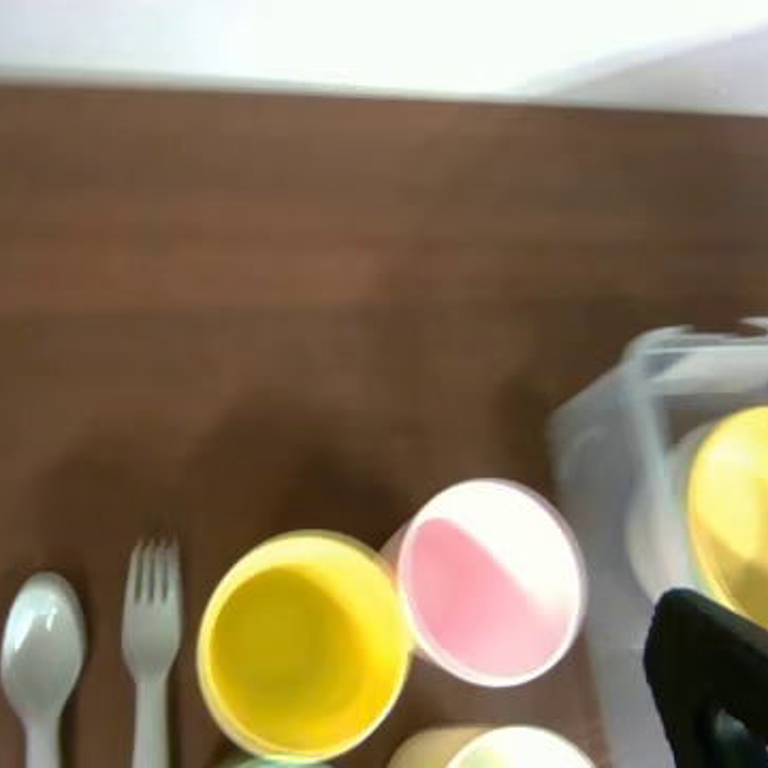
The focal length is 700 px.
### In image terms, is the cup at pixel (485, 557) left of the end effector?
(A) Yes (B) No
B

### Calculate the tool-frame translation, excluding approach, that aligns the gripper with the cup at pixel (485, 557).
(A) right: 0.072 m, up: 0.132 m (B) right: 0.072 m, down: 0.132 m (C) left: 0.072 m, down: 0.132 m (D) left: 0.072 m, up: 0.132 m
B

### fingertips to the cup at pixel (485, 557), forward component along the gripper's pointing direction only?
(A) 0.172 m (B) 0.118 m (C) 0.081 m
A

